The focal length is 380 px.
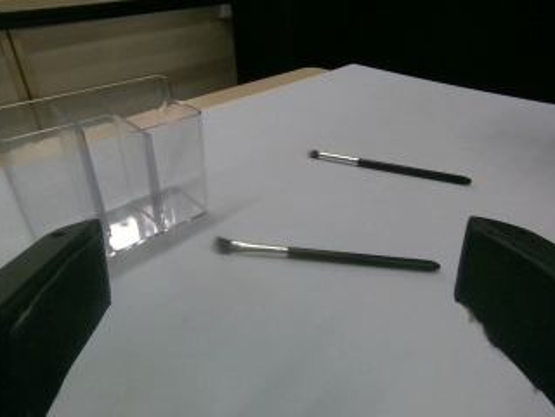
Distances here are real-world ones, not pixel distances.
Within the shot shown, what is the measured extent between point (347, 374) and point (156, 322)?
109 millimetres

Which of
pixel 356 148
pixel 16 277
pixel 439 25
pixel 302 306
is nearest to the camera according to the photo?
pixel 16 277

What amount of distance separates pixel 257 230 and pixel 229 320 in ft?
0.290

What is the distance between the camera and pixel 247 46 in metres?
1.446

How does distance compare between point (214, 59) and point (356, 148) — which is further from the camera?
point (214, 59)

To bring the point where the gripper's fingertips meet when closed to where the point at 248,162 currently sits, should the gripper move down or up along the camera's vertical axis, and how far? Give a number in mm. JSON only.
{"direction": "up", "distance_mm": 54}

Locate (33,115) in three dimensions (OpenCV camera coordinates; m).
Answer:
(-0.161, -0.061, 0.234)

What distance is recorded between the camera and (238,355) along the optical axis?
0.657 feet

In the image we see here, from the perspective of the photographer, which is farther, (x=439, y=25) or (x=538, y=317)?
(x=439, y=25)

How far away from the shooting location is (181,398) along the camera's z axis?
179 mm

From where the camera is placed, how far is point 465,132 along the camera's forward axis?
0.458 meters

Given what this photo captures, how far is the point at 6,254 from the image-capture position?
0.841ft

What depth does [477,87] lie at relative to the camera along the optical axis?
1.038 metres

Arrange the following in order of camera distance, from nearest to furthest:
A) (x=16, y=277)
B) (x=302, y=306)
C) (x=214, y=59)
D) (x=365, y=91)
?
(x=16, y=277) → (x=302, y=306) → (x=365, y=91) → (x=214, y=59)

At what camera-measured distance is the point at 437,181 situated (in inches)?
14.31

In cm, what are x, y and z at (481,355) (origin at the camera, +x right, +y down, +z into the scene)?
(10.8, 7.8, 21.0)

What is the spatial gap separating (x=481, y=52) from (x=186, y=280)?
41.23 inches

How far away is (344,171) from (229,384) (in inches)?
9.57

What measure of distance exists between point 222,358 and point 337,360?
0.061 metres

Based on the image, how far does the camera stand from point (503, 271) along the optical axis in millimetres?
79

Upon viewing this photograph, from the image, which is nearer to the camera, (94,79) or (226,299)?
(226,299)

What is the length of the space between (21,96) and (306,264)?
141.4 cm

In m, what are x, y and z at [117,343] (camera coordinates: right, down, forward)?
(-0.089, 0.075, 0.202)

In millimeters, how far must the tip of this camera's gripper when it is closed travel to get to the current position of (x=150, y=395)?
123

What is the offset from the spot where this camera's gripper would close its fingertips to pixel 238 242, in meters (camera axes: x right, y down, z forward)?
(-0.028, 0.017, 0.157)

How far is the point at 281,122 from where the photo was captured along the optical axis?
1.562ft

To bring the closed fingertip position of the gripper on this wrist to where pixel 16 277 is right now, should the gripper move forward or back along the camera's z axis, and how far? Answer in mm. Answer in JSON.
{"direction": "back", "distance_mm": 53}
